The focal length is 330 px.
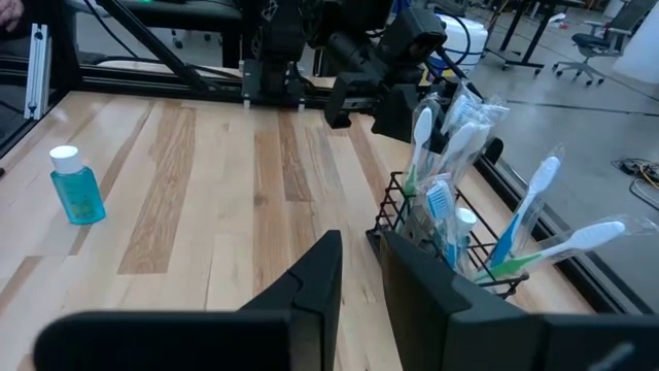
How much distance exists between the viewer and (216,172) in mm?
485

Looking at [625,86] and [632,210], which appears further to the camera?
[625,86]

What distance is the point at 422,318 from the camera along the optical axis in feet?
0.229

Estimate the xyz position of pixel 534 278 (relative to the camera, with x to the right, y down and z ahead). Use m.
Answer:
(0.264, 0.118, 0.426)

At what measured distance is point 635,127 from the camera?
354.8 cm

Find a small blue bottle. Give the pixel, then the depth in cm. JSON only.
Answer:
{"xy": [76, 186], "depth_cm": 34.3}

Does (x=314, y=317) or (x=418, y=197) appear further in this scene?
(x=418, y=197)

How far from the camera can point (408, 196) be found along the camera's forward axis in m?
0.345

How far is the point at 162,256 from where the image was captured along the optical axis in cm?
35.8

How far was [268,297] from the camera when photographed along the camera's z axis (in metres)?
0.063

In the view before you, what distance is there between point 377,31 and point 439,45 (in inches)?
2.88

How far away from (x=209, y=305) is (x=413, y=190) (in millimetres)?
231

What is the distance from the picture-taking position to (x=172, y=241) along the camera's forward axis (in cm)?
37.5

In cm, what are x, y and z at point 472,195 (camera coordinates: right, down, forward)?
(23.5, 1.4, 55.1)

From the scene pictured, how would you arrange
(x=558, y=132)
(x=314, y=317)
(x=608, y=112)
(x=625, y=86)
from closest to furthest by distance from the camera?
1. (x=314, y=317)
2. (x=558, y=132)
3. (x=608, y=112)
4. (x=625, y=86)

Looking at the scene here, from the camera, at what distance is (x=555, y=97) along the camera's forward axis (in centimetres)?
391.2

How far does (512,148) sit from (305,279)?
306.2 centimetres

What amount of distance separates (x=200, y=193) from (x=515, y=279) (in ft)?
1.224
